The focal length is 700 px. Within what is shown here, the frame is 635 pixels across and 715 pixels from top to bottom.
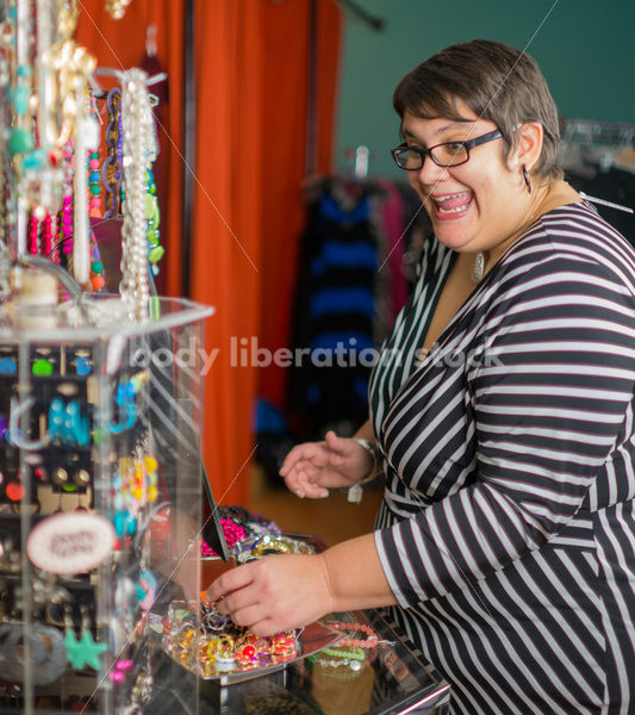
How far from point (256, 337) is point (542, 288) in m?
2.32

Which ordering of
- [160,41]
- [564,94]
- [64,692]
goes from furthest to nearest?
[564,94]
[160,41]
[64,692]

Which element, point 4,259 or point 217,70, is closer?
point 4,259

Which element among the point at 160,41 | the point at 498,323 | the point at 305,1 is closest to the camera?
the point at 498,323

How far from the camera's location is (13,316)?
591 mm

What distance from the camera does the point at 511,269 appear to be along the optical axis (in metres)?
0.88

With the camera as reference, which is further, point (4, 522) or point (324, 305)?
point (324, 305)

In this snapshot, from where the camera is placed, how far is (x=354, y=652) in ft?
2.86

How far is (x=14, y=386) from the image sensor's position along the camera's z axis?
2.09ft

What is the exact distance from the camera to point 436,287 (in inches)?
47.6

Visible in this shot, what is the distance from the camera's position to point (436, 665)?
98 centimetres

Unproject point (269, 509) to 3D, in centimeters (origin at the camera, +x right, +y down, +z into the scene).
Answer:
(-22, 70, 324)

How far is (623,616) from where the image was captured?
0.90m

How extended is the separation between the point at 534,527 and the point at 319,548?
44cm

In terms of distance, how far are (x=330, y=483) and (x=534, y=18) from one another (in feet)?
5.41

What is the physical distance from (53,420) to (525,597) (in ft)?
2.06

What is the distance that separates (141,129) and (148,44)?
1.10m

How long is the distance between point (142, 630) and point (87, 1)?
1230 millimetres

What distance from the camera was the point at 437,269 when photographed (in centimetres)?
125

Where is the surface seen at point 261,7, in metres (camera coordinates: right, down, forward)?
(-0.23, -1.42, 2.86)

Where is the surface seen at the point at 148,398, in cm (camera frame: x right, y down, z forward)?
(-17, 4, 70)

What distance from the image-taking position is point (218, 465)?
2.38 meters

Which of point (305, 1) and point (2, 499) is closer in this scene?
point (2, 499)
